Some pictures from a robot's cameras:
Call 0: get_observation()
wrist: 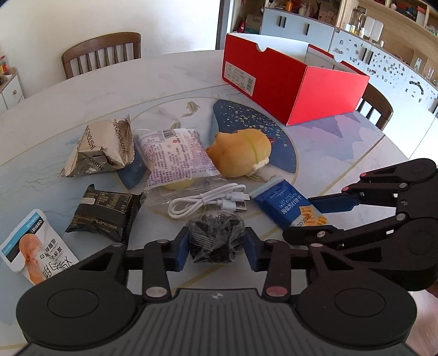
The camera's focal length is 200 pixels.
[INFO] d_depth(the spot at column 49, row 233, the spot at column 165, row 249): 4.9 cm.
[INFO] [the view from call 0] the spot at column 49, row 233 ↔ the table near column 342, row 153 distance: 40.3 cm.
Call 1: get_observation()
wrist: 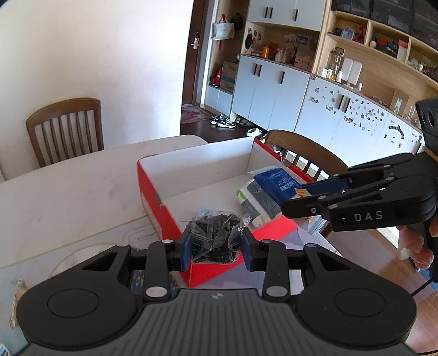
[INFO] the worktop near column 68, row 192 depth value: 38.5 cm.
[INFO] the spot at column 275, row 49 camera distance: 202.8 cm.
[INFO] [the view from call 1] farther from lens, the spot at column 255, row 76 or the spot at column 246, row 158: The spot at column 255, row 76.
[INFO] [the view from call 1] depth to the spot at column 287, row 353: 3.4 cm.
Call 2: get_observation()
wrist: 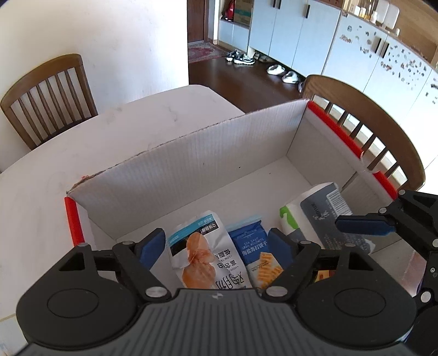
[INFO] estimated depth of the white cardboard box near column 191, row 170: 20.8 cm.
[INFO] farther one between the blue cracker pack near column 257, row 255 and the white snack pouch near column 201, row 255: The blue cracker pack.
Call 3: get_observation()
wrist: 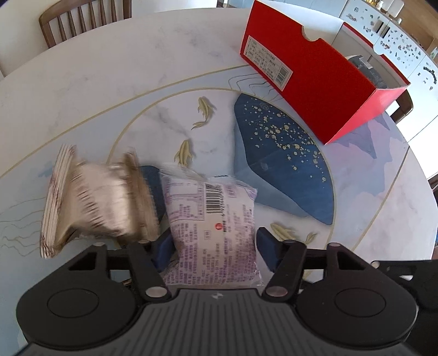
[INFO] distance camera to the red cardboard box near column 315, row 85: 20.3 cm.
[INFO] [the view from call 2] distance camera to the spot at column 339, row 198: 19.0 cm.
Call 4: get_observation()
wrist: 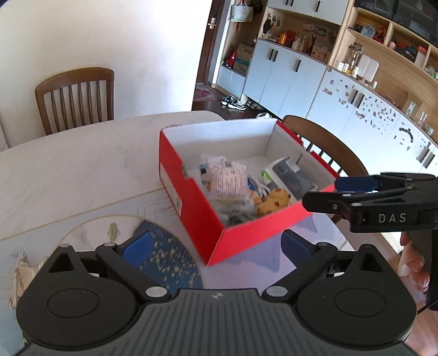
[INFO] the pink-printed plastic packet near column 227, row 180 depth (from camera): 30.3 cm.
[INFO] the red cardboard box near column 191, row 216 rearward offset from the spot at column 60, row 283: 23.3 cm.
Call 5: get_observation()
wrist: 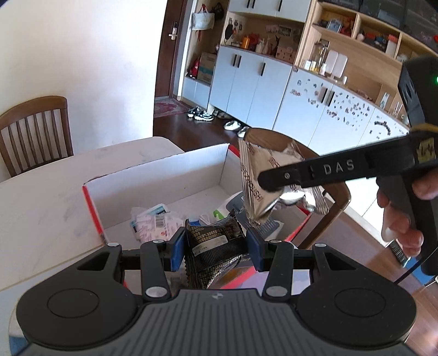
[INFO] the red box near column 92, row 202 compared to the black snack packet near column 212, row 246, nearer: The black snack packet.
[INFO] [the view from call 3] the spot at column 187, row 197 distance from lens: 13.6 cm.
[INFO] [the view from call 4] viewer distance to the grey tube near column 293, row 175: 38.7 cm.
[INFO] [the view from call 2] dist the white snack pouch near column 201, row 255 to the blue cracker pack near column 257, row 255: 6.8 cm.
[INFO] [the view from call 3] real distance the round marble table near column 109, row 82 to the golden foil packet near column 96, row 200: 19.2 cm.
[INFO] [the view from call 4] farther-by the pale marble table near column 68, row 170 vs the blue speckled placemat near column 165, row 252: 6.2 cm.
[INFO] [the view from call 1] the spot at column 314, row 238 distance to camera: 39.3 cm.
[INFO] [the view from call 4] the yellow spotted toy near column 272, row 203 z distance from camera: 34.2 cm.
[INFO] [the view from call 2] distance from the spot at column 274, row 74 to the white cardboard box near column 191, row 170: 214.5 cm.
